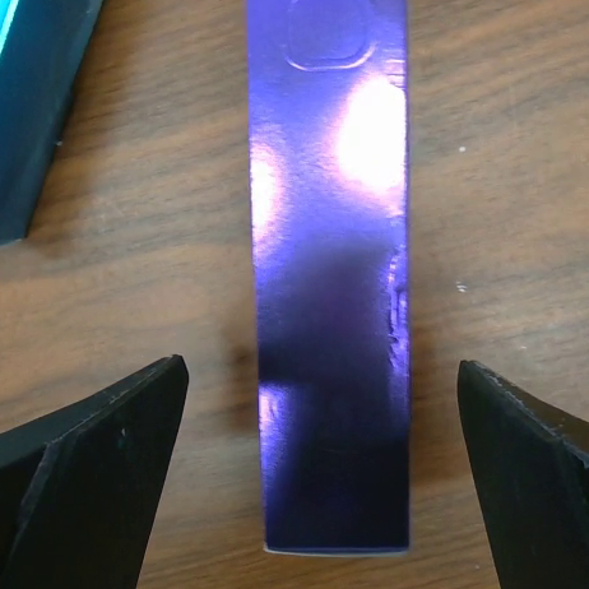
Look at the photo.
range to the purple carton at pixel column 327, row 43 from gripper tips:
8.9 cm.
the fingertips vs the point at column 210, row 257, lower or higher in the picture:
Lower.
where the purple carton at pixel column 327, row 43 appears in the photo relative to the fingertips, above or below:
Above.
